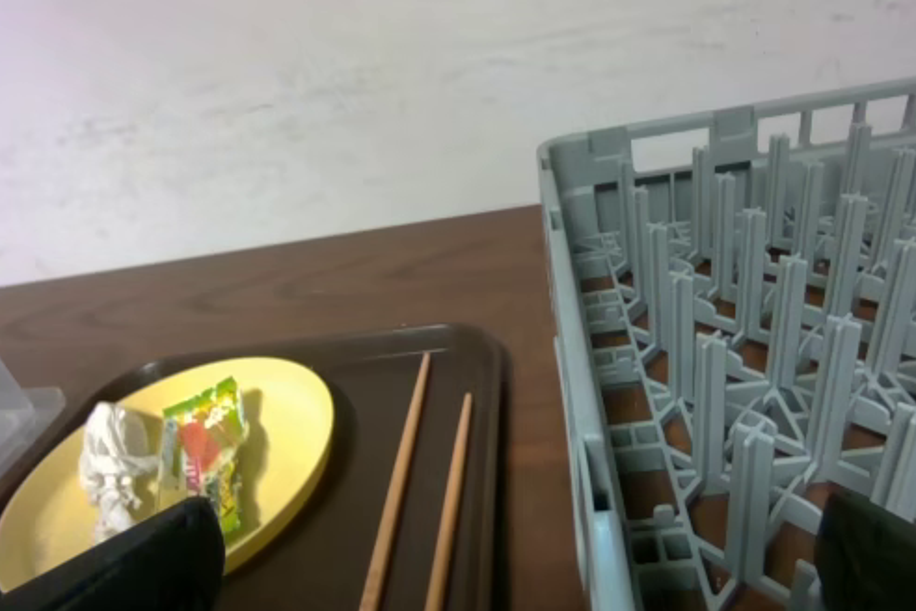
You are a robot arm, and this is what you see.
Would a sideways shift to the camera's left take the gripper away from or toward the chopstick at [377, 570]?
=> Toward
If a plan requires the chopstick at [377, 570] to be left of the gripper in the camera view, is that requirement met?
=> Yes
